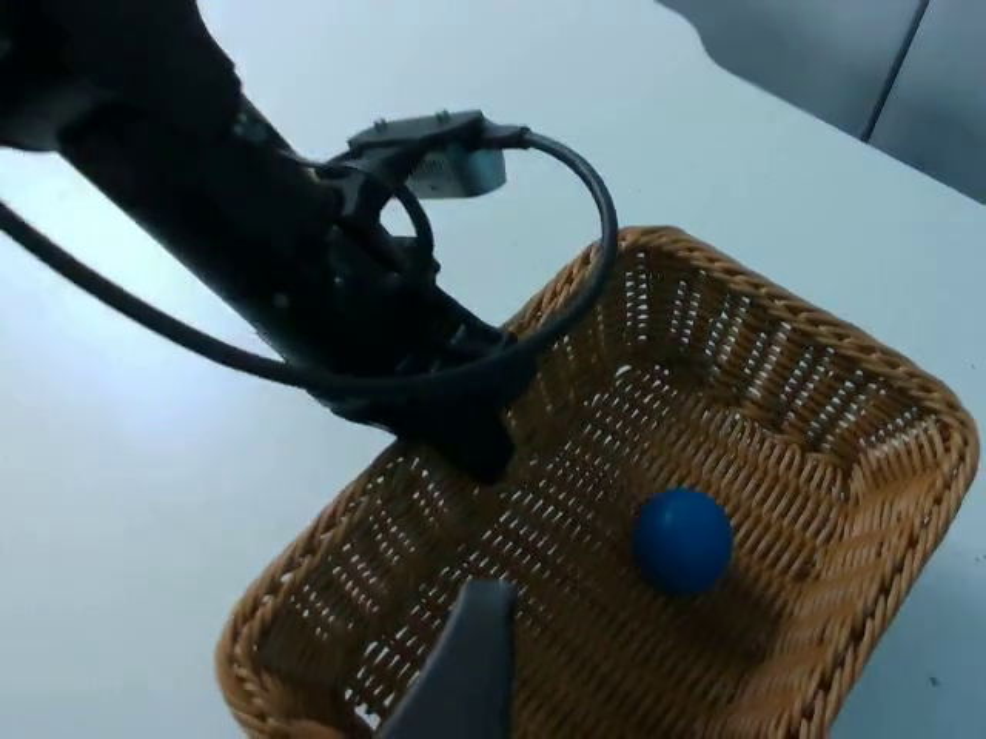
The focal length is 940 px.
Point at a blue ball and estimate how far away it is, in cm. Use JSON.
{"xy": [683, 531], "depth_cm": 42.9}
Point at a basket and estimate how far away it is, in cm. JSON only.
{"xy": [706, 381], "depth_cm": 52.3}
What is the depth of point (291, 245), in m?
0.308
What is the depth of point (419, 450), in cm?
41.1
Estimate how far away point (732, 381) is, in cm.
51.1
